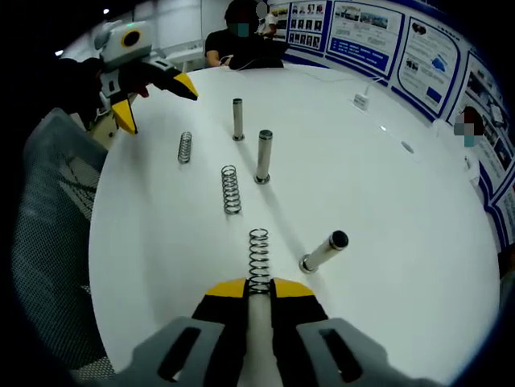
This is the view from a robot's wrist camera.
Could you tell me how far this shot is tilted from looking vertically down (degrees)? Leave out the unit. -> 37
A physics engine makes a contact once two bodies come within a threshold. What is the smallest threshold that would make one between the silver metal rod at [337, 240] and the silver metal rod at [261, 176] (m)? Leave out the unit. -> 0.08
